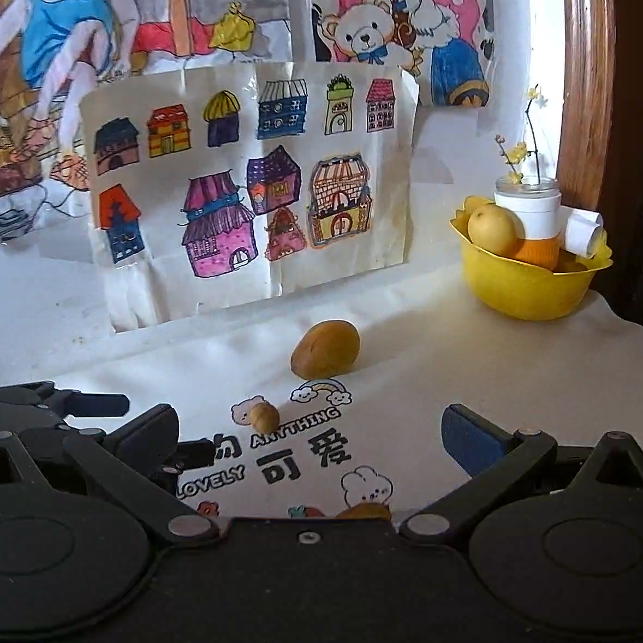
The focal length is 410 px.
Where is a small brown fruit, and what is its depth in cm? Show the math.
Pixel: (327, 351)
Endpoints: (292, 353), (360, 345)
Apparent span = √((360 - 292)² + (353 - 345)²) = 68 px
True span ≈ 6.7 cm
Depth = focal length × true span / apparent span = 410 × 6.7 / 68 = 40.4 cm
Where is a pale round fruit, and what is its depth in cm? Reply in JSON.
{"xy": [491, 225], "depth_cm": 39.1}
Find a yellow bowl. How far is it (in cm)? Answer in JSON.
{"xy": [524, 291], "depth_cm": 41.1}
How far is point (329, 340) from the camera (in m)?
0.39
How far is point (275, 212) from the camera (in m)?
0.43
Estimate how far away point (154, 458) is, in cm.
10.6
